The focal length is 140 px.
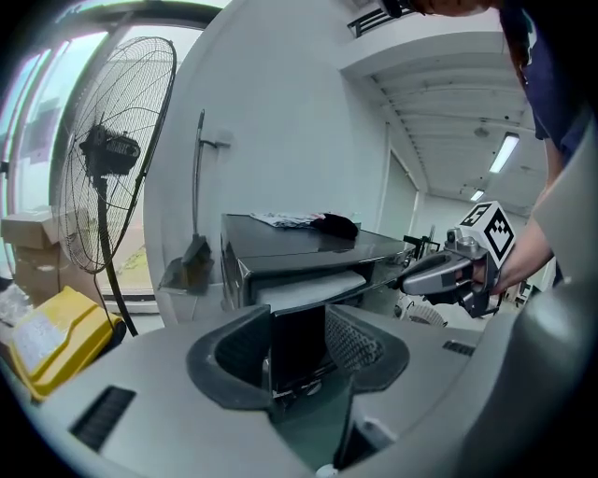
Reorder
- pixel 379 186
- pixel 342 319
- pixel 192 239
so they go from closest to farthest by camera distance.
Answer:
pixel 342 319 → pixel 192 239 → pixel 379 186

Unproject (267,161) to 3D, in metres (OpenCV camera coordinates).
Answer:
(-0.189, -0.475, 0.812)

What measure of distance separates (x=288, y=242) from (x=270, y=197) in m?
0.716

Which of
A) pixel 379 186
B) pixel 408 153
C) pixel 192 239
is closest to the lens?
pixel 192 239

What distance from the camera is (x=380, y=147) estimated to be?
5.375 ft

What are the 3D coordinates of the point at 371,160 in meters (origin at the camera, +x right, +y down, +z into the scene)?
(0.931, -0.972, 1.543)

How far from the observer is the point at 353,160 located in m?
1.327

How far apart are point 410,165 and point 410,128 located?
1.077 meters

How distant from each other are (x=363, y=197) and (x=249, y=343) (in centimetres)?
182.6

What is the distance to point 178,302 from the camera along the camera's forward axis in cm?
48.8

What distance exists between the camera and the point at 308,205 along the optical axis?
1.103m

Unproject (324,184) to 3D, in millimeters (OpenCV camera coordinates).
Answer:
(229, -448, 1153)

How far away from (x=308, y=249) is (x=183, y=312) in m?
0.699

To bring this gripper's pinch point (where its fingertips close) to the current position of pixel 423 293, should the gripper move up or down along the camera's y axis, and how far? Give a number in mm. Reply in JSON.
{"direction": "down", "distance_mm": 22}

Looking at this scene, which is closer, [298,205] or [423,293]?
[423,293]

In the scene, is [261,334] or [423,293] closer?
[261,334]

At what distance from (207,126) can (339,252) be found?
87.4cm

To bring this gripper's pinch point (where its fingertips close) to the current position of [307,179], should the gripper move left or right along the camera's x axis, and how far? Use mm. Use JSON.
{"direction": "right", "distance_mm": 68}

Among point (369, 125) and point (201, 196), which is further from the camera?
point (369, 125)

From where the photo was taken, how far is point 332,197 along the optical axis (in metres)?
1.253

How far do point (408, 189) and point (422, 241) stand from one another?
1.415 m

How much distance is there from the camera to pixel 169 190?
524mm

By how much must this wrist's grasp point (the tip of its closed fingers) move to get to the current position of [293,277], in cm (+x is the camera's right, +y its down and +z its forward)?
(-1.3, -0.7, 4.6)

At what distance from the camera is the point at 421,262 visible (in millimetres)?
195

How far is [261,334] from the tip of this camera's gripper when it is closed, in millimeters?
46

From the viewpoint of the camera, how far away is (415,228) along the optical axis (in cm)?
379.9

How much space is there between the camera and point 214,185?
668mm
